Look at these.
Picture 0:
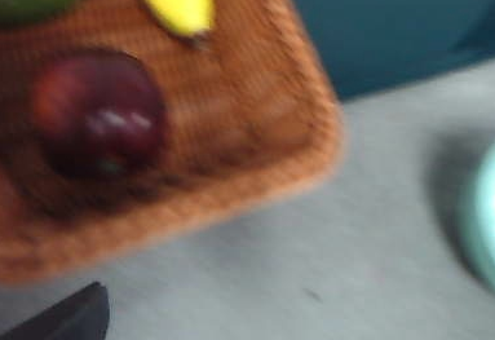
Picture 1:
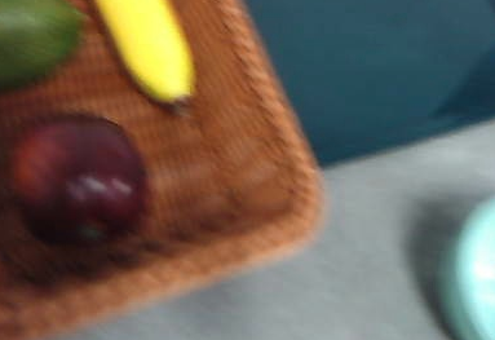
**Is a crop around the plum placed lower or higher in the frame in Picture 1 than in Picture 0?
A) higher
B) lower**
B

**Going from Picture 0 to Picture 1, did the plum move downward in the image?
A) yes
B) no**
A

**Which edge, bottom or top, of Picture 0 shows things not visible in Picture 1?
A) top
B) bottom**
B

